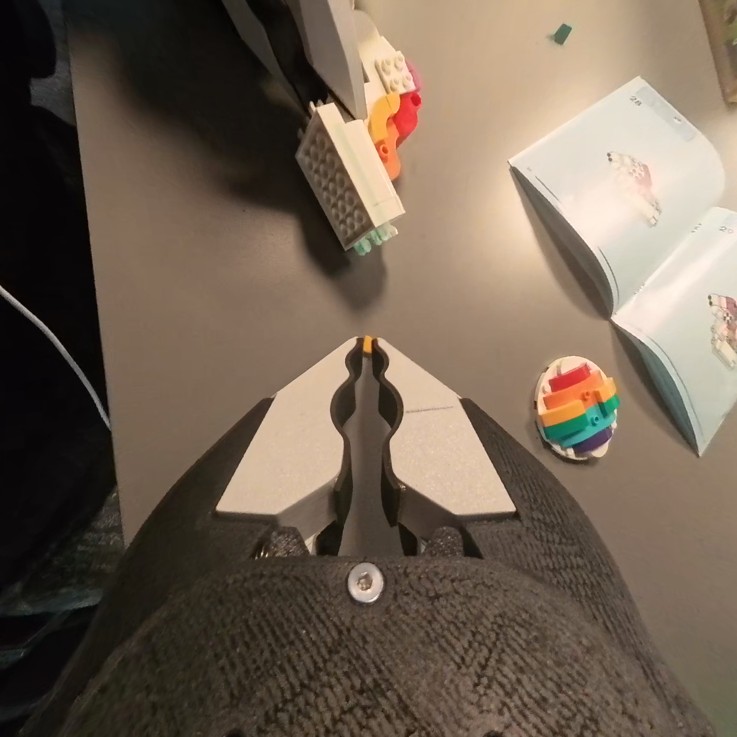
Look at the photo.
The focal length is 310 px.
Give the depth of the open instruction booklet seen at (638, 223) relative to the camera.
around 0.213 m
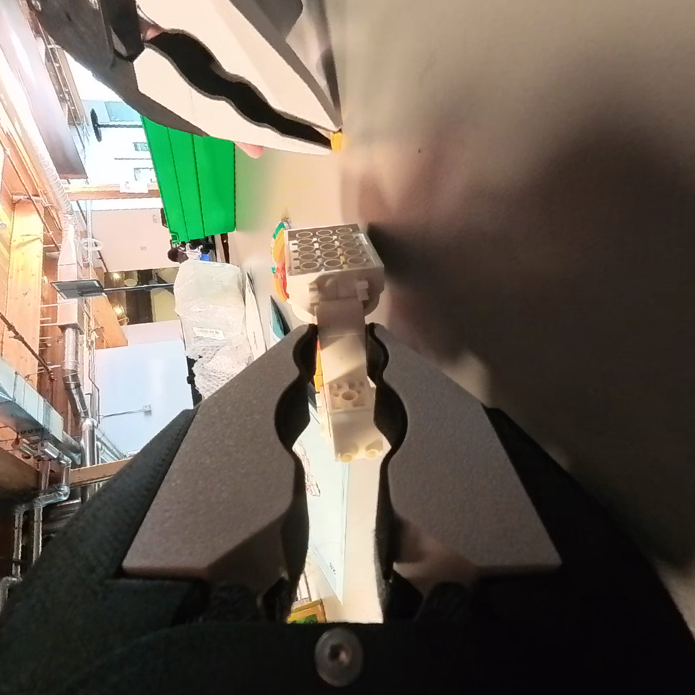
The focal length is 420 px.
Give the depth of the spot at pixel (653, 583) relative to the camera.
around 0.060 m
